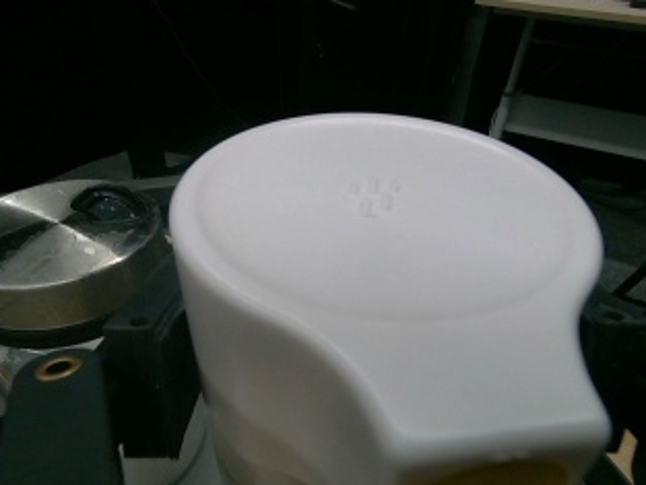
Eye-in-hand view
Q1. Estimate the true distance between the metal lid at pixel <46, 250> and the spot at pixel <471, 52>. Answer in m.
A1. 2.42 metres

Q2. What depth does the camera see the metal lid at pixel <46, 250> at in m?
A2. 0.09 metres

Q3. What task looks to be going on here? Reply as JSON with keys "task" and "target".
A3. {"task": "grasping or handling an object", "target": "white rounded container-like object"}

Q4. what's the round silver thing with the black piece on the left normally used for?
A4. Covering a drink container

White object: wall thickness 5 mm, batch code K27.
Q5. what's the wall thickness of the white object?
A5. 5 mm

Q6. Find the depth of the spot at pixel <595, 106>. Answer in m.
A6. 2.09 metres

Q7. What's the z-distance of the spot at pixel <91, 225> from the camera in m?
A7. 0.10 metres

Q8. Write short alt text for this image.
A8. Close-up of a smooth white rounded object with small embossed marks on top, beside a round metal lid in a dim room.

